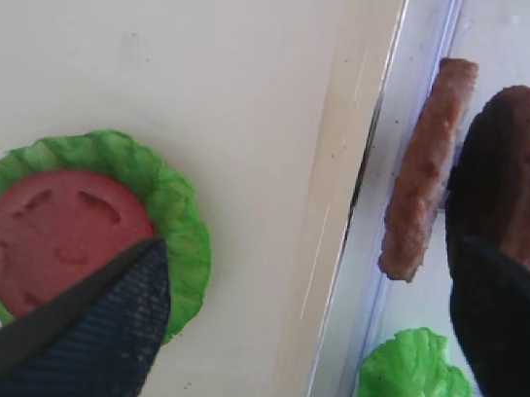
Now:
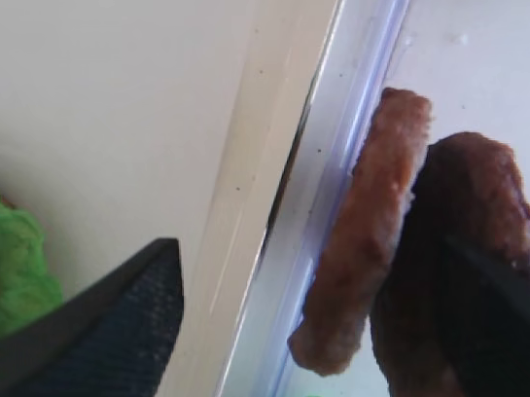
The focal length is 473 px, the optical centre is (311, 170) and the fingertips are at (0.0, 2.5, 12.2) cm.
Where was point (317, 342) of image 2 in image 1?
[396, 243]
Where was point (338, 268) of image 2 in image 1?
[407, 184]
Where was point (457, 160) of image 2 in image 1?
[504, 105]
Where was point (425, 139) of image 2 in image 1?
[471, 91]
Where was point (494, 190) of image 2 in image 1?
[529, 117]
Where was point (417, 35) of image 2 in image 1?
[474, 21]
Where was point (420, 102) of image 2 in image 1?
[468, 65]
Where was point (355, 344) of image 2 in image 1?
[424, 241]
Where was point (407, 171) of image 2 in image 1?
[456, 113]
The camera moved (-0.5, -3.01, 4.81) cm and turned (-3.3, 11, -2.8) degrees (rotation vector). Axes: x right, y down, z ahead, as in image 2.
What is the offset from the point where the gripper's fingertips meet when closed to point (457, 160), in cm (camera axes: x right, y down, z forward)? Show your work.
Match in image 1: (504, 105)
Lens distortion: small
Without the rotation = (504, 105) rotated by (3.3, -11, 2.8) degrees = (409, 88)
Disparity in y = 88 − 160 = -72 px
Pixels from centre = 88 − 170 = -82 px
Depth = (focal length × move down − pixels from centre × move ahead) / disparity = (473 × (-3.01) − (-82) × 4.81) / (-72) = (-1423.73 − (-394.42)) / (-72) = -1029.31 / (-72) = 14.3 cm
Right of the camera = (x − centre x) × depth / focal length = (457 − 311) × 14.3 / 473 = 4.4 cm
Down from the camera = (y − centre y) × depth / focal length = (160 − 170) × 14.3 / 473 = -0.3 cm
Offset = (right, down, depth) − fingertips = (4.4, -0.3, 14.3) − (0.0, 2.5, 12.2) = (4.4, -2.8, 2.1) cm
Between the fingers? no
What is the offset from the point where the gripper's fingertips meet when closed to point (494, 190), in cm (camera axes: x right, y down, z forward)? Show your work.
Match in image 1: (529, 117)
Lens distortion: small
Without the rotation = (529, 117) rotated by (3.3, -11, 2.8) degrees = (431, 102)
Disparity in y = 102 − 190 = -88 px
Pixels from centre = 102 − 170 = -68 px
Depth = (focal length × move down − pixels from centre × move ahead) / disparity = (473 × (-3.01) − (-68) × 4.81) / (-88) = (-1423.73 − (-327.08)) / (-88) = -1096.65 / (-88) = 12.5 cm
Right of the camera = (x − centre x) × depth / focal length = (494 − 311) × 12.5 / 473 = 4.8 cm
Down from the camera = (y − centre y) × depth / focal length = (190 − 170) × 12.5 / 473 = 0.5 cm
Offset = (right, down, depth) − fingertips = (4.8, 0.5, 12.5) − (0.0, 2.5, 12.2) = (4.8, -2.0, 0.3) cm
Between the fingers? no
